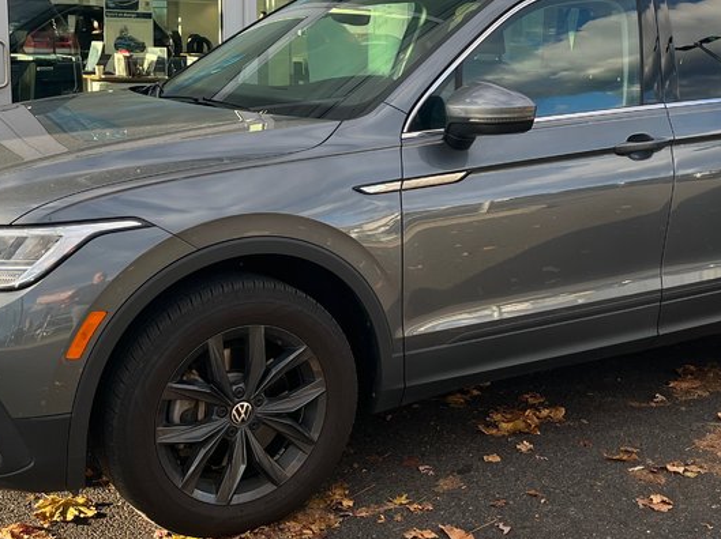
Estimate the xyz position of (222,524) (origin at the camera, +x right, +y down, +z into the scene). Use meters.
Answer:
(-0.42, 0.78, 3.38)

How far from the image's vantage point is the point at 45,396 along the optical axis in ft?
9.92

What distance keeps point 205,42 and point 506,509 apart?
16.9 feet

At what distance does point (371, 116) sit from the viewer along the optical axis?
3560mm

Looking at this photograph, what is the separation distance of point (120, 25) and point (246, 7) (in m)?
0.91

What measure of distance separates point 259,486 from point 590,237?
4.87ft

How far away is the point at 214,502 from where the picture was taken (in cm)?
337

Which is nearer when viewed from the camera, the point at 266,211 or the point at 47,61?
the point at 266,211

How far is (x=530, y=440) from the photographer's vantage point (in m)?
4.30

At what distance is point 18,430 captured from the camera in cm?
302

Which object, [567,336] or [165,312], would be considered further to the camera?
[567,336]

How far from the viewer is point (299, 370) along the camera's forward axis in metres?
3.47

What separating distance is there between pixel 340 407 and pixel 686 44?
6.87ft

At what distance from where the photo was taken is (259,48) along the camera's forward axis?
449 centimetres

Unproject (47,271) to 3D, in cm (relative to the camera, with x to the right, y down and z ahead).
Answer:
(-84, 0, 298)

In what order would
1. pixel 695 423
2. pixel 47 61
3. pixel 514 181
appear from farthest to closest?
pixel 47 61 → pixel 695 423 → pixel 514 181

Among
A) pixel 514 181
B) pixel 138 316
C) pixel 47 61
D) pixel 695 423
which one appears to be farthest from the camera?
pixel 47 61

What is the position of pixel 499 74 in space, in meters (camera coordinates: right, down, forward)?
(0.49, -0.69, 3.82)

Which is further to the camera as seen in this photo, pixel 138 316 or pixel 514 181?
pixel 514 181

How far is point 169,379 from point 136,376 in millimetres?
104

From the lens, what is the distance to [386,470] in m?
4.01

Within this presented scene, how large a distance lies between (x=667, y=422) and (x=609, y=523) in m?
1.03

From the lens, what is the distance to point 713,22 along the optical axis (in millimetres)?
4446
